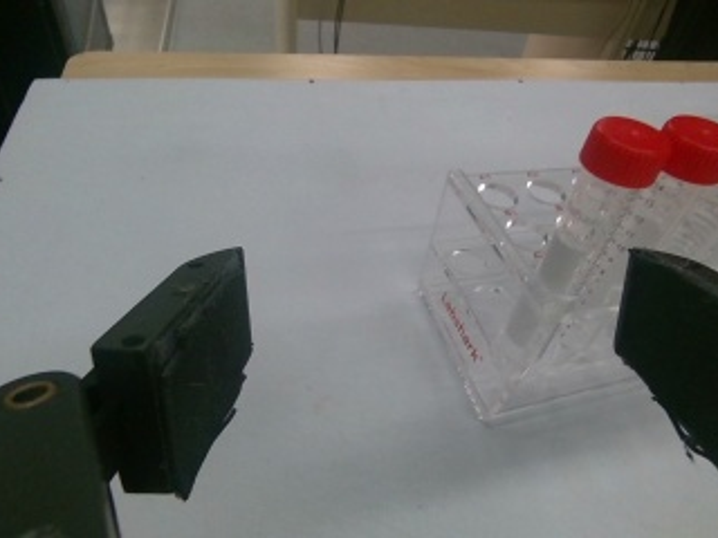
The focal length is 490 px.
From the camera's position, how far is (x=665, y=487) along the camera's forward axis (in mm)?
190

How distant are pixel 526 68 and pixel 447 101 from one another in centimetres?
18.8

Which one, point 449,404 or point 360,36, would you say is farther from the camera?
point 360,36

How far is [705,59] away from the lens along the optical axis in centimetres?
124.2

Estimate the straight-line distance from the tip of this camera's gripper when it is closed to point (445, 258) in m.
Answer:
0.12

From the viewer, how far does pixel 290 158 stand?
0.33m

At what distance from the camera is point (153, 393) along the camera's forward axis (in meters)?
0.07

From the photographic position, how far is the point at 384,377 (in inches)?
8.44

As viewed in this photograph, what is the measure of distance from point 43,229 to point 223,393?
0.23 meters

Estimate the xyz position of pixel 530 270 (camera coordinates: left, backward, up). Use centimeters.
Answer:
(-5.9, -16.5, 0.0)

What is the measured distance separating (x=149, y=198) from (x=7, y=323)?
9.8 cm

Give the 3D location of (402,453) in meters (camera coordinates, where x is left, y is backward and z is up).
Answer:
(-0.017, -0.191, -0.073)

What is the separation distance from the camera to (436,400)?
20.9cm

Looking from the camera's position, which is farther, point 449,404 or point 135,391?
point 449,404

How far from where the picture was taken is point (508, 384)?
185 mm

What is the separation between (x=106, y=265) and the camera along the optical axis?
0.804 feet

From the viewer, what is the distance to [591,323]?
18.7 cm

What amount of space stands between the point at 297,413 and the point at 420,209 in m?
0.15

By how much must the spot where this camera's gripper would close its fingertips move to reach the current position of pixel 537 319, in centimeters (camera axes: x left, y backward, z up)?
(-4.4, -4.7, -1.5)

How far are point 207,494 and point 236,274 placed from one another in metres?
0.12

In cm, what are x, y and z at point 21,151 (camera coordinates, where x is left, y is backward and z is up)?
(20.2, -30.1, 7.1)

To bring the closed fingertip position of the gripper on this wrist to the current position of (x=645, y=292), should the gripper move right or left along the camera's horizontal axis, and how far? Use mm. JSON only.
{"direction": "right", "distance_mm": 40}

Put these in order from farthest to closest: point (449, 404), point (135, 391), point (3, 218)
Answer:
1. point (3, 218)
2. point (449, 404)
3. point (135, 391)

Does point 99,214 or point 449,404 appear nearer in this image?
point 449,404

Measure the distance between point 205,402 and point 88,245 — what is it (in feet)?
0.69

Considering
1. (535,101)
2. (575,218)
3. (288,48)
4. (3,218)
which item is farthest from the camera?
(288,48)

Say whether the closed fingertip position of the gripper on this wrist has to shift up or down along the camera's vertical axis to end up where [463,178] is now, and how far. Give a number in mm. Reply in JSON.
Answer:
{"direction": "up", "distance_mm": 39}
